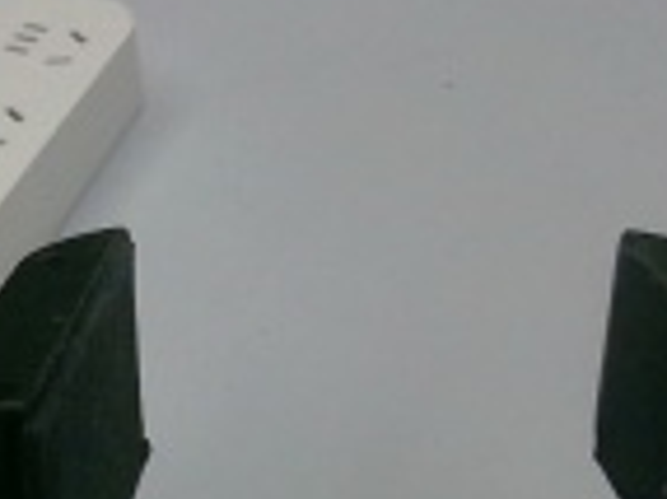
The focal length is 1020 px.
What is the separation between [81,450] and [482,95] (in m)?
0.30

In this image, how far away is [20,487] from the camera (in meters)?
0.08

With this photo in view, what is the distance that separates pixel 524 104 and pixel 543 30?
5.1 cm

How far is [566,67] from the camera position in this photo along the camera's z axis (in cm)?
38.9

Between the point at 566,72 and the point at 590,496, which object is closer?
the point at 590,496

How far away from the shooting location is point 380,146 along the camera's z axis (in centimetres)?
34.6

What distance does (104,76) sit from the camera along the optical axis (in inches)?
12.23

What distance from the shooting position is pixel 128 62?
32.7cm

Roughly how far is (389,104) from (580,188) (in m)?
0.07

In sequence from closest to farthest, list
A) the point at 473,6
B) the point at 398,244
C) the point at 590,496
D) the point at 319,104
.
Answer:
1. the point at 590,496
2. the point at 398,244
3. the point at 319,104
4. the point at 473,6

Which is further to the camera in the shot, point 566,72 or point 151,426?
point 566,72

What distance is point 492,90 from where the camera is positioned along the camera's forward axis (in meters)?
0.37

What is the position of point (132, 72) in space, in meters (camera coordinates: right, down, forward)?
(-0.065, -0.056, 0.333)

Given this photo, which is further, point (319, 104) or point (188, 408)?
point (319, 104)

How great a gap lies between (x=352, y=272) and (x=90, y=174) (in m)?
0.09

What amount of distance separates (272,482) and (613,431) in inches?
5.86

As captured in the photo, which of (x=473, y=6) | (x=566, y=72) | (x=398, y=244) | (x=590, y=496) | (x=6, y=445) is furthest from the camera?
(x=473, y=6)

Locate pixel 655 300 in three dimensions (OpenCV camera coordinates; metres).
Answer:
(0.032, 0.005, 0.101)

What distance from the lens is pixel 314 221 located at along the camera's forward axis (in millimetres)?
318

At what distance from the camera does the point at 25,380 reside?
0.262ft

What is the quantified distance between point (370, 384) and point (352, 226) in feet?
0.21

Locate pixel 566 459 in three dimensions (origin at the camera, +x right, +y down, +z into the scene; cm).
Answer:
(6.0, 5.4, 25.8)

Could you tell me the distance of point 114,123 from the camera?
328mm
